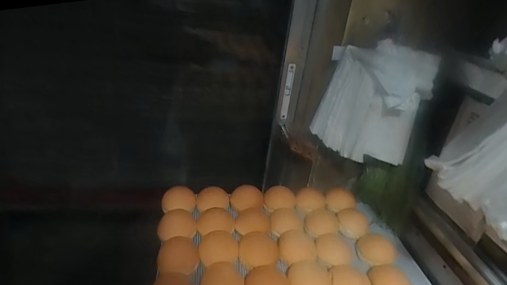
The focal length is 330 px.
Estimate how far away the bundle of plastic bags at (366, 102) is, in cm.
79.5
